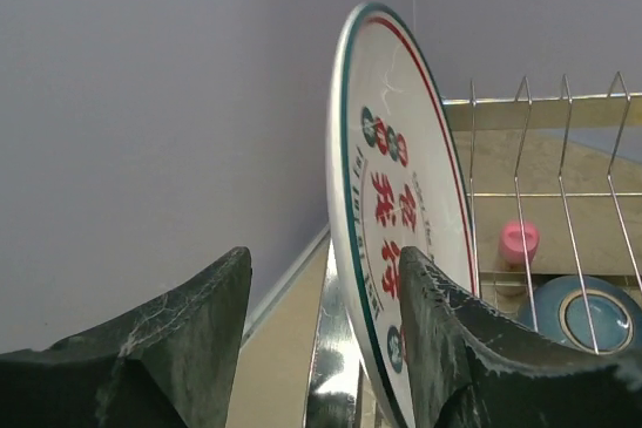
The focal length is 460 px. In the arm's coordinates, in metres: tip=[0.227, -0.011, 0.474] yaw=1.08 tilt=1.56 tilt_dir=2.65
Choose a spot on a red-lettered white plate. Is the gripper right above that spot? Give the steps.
Red-lettered white plate: pixel (396, 189)
Where the gripper would land: (346, 313)
Offset right in the picture: about 0.024 m
Offset up in the picture: about 0.064 m
Picture right, in the arm's axes = (cos(yaw), sin(yaw)) = (cos(1.08), sin(1.08)) = (0.471, 0.882)
Picture up, in the arm's axes = (-sin(yaw), cos(yaw)) = (-0.882, 0.471)
Move = offset right * picture right + offset up * picture up = 0.024 * (0.471, 0.882) + 0.064 * (-0.882, 0.471) = (-0.045, 0.051) m
Goal = tip + move = (0.227, -0.011) + (-0.045, 0.051) = (0.182, 0.040) m
Length of the move = sqrt((-0.045)^2 + 0.051^2) = 0.068 m
Lined up (within 0.02 m)? 0.068 >= 0.02, so no
